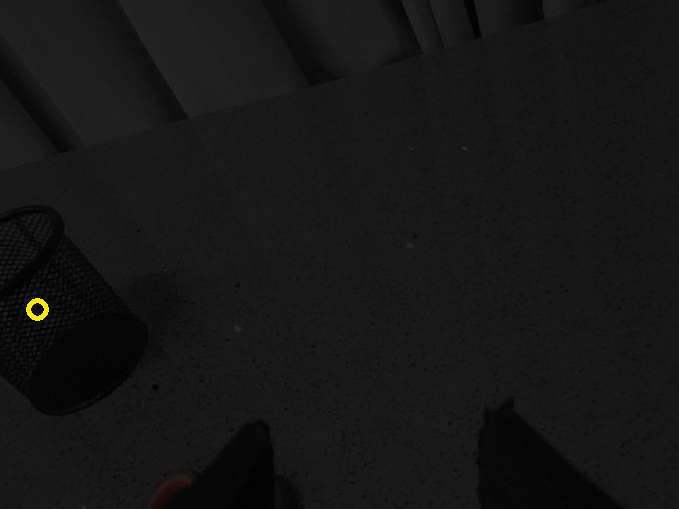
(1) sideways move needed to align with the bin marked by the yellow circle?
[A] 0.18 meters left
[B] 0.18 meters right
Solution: [A] 0.18 meters left
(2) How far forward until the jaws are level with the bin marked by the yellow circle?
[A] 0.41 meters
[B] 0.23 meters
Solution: [B] 0.23 meters
